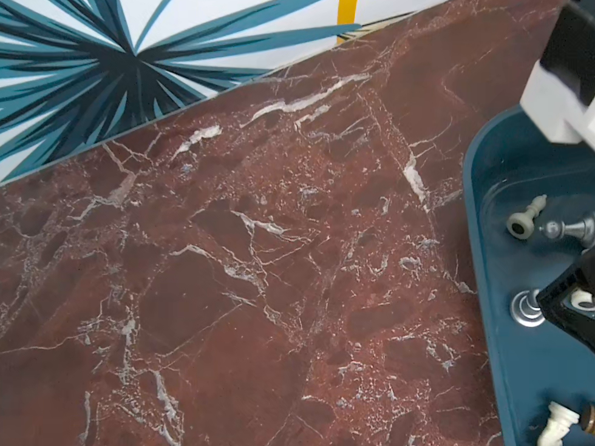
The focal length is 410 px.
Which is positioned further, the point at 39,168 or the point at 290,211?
the point at 39,168

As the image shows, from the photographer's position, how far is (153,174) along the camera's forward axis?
16.92 inches

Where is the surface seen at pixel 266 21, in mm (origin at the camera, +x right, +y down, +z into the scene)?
(-25, -176, 420)

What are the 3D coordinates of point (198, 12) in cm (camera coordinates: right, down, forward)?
(-8.3, -17.2, 40.4)

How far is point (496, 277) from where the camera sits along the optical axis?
0.281 metres

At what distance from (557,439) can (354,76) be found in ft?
1.078

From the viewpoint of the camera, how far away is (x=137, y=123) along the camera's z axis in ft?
1.606

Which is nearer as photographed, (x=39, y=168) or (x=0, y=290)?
(x=0, y=290)

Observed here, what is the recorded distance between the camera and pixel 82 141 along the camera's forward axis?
0.494m

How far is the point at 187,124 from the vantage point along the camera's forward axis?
44.2 centimetres

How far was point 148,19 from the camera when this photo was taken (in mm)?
401

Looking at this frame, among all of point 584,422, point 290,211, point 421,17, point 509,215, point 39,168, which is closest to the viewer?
point 584,422

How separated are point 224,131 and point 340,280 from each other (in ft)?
0.618

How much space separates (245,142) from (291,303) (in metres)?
0.159

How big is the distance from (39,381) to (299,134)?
1.004 ft

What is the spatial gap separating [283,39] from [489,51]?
0.198 m

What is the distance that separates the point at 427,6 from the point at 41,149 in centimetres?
43.3

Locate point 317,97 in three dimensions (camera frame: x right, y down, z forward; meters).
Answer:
(0.023, -0.109, 0.405)

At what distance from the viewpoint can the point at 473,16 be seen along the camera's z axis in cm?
38.6

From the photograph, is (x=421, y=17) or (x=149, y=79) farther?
(x=149, y=79)

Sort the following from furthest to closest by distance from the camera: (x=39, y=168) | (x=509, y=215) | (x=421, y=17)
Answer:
(x=39, y=168)
(x=421, y=17)
(x=509, y=215)

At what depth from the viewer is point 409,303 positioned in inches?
11.80

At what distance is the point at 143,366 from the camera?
35.0 centimetres
